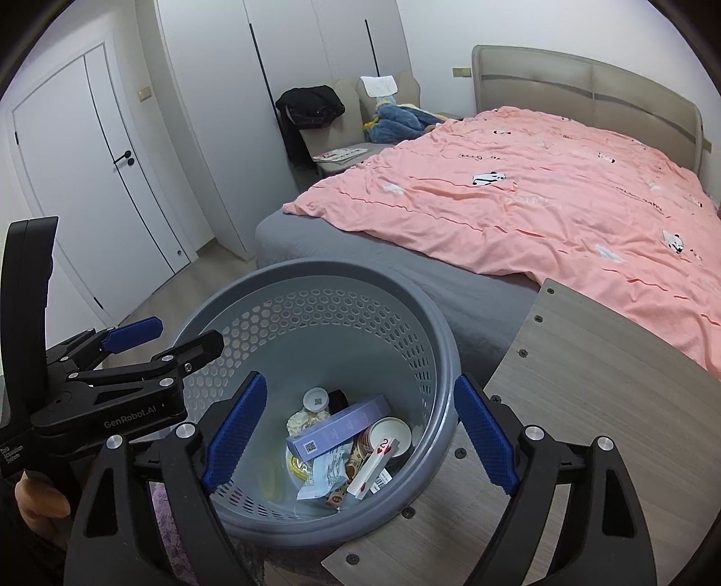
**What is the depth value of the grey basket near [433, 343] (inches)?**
7.9

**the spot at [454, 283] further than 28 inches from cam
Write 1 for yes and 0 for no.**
0

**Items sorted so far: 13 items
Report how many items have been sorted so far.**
So far, 13 items have been sorted.

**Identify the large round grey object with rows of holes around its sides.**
It is a plastic basket.

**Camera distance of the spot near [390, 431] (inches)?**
12.5

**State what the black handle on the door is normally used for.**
It is normally used for opening and closing the door.

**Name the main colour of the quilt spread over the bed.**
The quilt is mainly pink.

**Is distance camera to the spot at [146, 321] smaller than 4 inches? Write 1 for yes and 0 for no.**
0

